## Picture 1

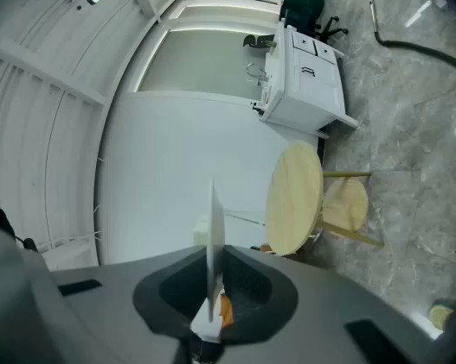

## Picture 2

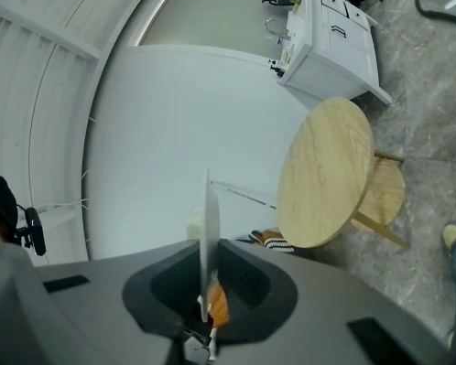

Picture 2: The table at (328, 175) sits 0.38 m from the camera.
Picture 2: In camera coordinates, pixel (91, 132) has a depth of 1.11 m.
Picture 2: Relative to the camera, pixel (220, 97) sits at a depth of 1.01 m.
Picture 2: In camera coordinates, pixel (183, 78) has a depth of 0.98 m.
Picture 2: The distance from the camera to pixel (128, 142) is 1.12 m.
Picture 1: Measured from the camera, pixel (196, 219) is 1.28 m away.
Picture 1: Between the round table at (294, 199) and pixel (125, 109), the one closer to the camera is the round table at (294, 199).
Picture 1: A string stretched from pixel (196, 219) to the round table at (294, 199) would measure 1.01 m.
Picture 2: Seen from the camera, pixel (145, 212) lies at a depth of 1.26 m.
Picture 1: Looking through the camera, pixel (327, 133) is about 1.19 m away.
